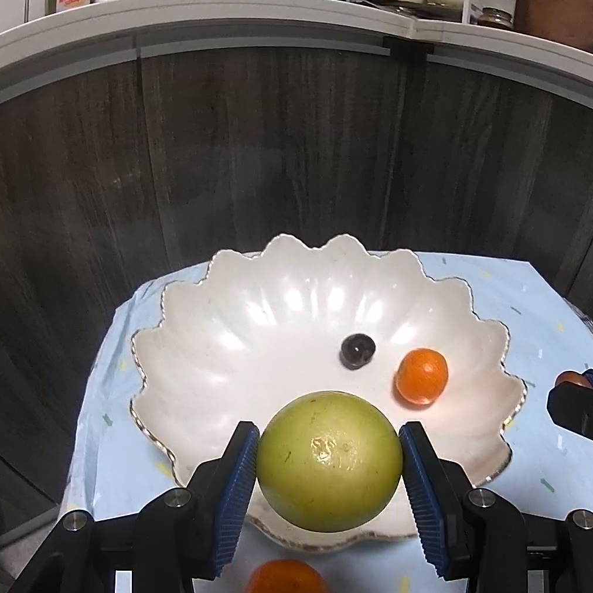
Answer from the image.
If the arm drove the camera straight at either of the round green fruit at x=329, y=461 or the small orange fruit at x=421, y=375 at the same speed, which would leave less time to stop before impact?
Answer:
The round green fruit.
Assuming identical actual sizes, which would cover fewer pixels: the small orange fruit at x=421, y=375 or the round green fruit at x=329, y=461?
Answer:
The small orange fruit.
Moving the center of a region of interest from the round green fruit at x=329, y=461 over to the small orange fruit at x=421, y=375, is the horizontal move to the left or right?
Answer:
Right.
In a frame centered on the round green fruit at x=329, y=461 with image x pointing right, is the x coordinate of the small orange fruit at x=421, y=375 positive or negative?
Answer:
Positive.
